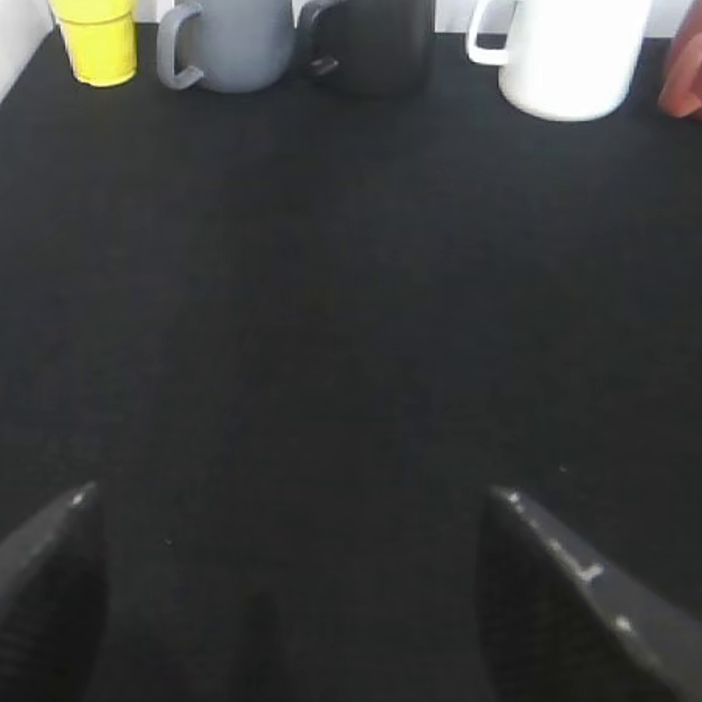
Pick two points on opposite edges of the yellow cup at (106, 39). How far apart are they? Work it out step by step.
True size ≈ 5.0 cm
Endpoints: (64, 39), (135, 39)
Size in pixels = 135 - 64 = 71 px
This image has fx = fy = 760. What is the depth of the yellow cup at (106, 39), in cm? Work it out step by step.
Distance = focal length × true size / size in pixels = 760 × 5.0 / 71 = 53.5 cm
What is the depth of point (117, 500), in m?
0.318
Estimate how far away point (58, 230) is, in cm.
44.3
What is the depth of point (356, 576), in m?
0.293
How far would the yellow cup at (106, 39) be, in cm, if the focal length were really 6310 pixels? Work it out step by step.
Distance = focal length × true size / size in pixels = 6310 × 5.0 / 71 = 444.4 cm
